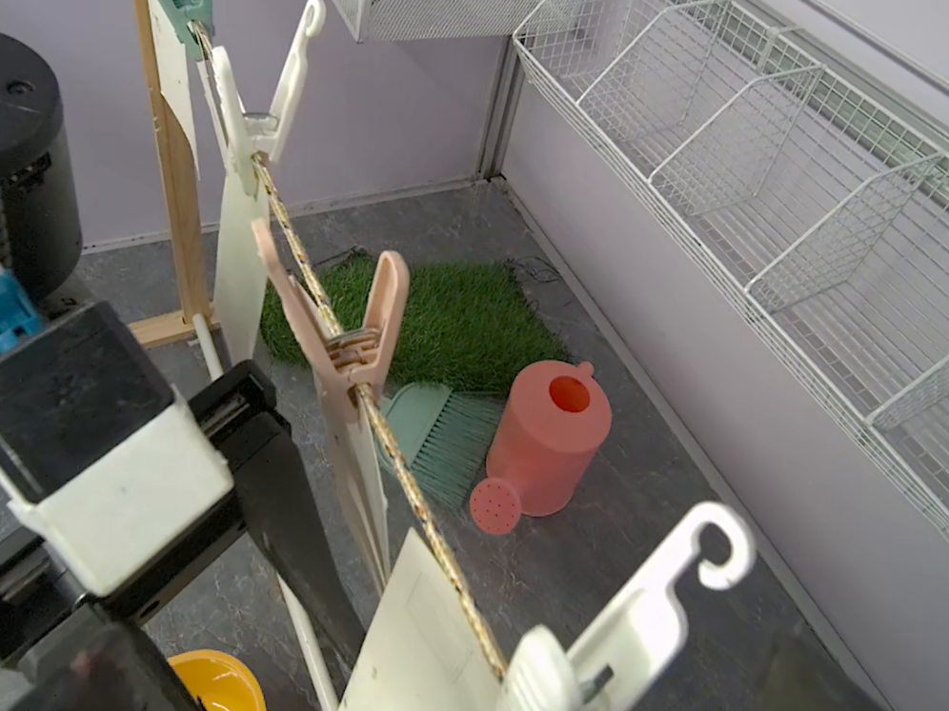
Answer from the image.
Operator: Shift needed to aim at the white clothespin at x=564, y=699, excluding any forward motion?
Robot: right by 2.1 centimetres, down by 1.7 centimetres
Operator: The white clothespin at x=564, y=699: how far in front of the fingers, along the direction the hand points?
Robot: approximately 0.8 centimetres
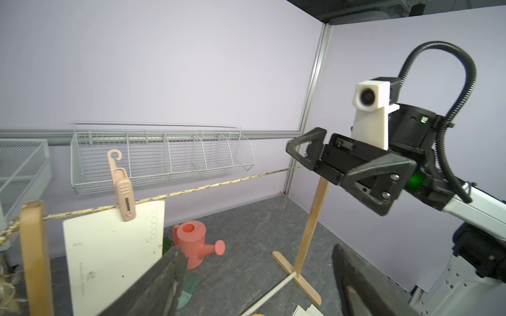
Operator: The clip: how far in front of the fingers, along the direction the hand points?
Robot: approximately 10.0 centimetres
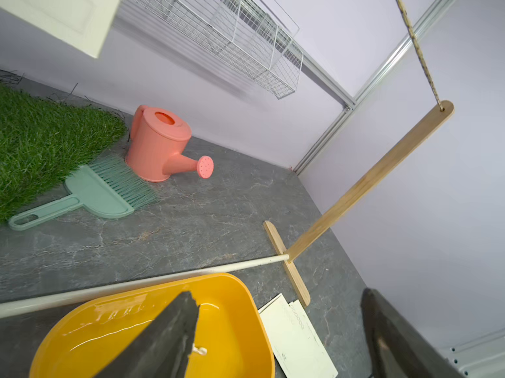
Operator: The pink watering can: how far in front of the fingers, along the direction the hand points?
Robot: approximately 34.5 centimetres
